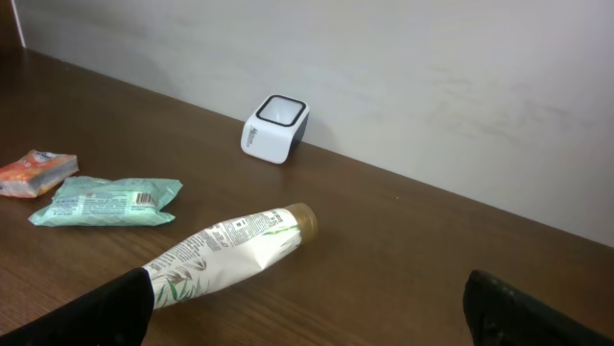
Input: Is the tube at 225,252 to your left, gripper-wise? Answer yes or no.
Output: Yes.
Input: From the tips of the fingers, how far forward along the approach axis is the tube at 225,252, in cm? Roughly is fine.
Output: About 16 centimeters.
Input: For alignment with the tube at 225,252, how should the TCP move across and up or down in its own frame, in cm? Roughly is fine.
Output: Left by 7 centimeters, down by 12 centimeters.
